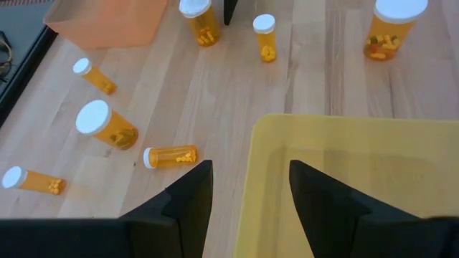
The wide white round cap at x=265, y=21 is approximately 1 inch in width.
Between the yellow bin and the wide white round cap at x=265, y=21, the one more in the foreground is the yellow bin.
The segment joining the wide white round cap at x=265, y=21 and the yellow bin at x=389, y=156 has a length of 8 inches.
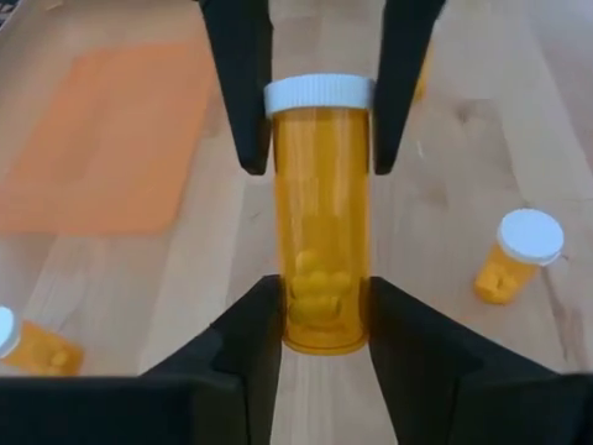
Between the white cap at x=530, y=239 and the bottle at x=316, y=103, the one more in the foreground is the bottle.
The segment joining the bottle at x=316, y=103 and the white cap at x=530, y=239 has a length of 6 inches.
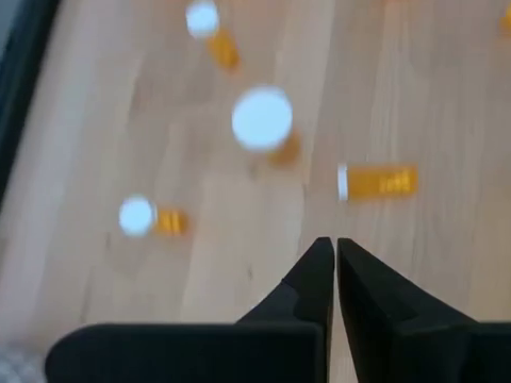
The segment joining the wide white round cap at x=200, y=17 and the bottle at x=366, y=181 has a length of 7 inches.
